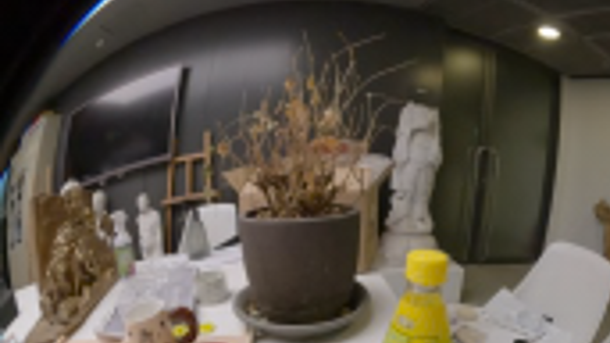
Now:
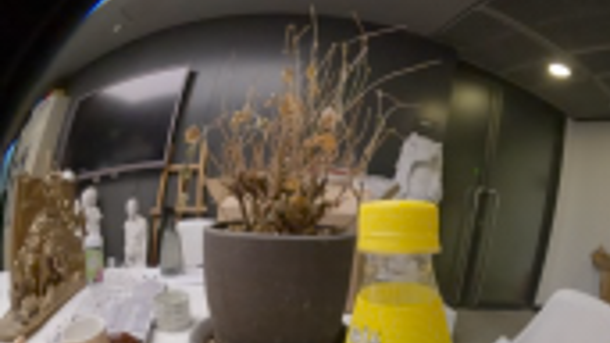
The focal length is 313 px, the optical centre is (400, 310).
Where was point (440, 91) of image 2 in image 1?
[433, 57]
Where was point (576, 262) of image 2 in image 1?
[579, 215]
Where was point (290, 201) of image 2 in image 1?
[308, 191]
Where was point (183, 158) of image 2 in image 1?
[188, 150]
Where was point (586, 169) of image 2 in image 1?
[584, 125]
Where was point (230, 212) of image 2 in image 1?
[251, 198]
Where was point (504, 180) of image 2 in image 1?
[504, 138]
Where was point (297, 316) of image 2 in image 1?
[321, 277]
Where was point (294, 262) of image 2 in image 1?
[315, 237]
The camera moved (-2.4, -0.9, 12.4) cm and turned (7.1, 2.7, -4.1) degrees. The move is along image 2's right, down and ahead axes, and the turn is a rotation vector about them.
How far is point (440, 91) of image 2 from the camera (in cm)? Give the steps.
Match in image 1: (433, 57)
Lens distortion: too large to triangulate
Depth: about 234.8 cm
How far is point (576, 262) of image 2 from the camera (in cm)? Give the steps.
Match in image 1: (579, 215)
Lens distortion: too large to triangulate
Depth: about 337.5 cm
